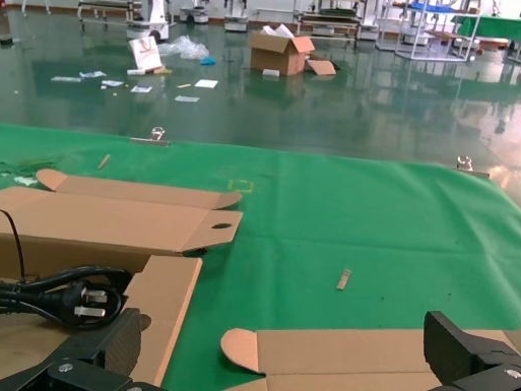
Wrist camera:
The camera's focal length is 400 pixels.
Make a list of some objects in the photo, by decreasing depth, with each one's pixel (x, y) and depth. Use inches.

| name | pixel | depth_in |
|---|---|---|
| clear plastic bag | [184, 46] | 190.5 |
| open cardboard box | [286, 56] | 159.9 |

